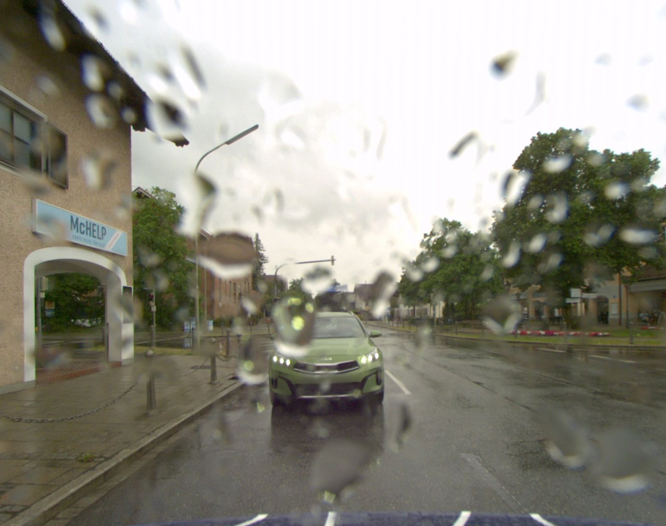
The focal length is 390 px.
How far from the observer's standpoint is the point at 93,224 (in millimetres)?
9217

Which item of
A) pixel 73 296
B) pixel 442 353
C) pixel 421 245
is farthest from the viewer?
pixel 421 245

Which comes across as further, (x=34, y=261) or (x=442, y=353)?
(x=442, y=353)

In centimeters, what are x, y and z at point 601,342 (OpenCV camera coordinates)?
(1285, 385, 1848)

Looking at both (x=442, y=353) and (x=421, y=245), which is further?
(x=421, y=245)

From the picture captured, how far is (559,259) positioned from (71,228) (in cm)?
2512

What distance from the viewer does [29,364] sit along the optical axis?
7.02 metres

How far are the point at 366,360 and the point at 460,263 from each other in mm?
38705

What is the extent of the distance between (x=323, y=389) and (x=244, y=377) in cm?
454

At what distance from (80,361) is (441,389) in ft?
35.6

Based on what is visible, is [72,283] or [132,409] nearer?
[132,409]

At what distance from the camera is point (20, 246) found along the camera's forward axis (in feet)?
23.5

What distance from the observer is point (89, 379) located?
338 inches

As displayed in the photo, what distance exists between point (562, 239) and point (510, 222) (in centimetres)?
383

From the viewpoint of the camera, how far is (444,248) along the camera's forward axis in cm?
5443

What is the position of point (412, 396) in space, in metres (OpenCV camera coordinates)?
(1.51, 2.53, 7.18)

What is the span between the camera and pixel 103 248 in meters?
9.40

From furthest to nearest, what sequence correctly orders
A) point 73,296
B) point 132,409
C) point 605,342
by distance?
1. point 73,296
2. point 605,342
3. point 132,409

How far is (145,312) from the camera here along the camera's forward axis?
3387cm

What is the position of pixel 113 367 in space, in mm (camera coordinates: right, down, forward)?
(-5584, 2678, 9830)

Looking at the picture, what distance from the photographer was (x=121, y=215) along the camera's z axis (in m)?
10.4

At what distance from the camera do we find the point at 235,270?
56.1m

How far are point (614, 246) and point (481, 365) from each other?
18.0 meters
